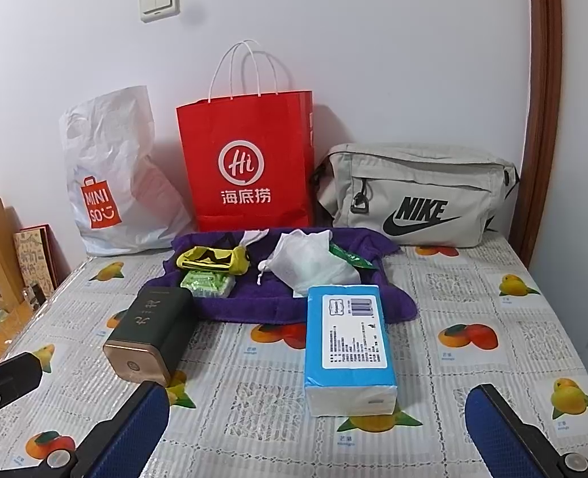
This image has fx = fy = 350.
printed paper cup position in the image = no printed paper cup visible
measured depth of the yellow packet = 547 millimetres
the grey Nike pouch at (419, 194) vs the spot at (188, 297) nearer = the spot at (188, 297)
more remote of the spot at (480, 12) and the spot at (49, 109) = the spot at (49, 109)
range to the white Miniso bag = 564 millimetres
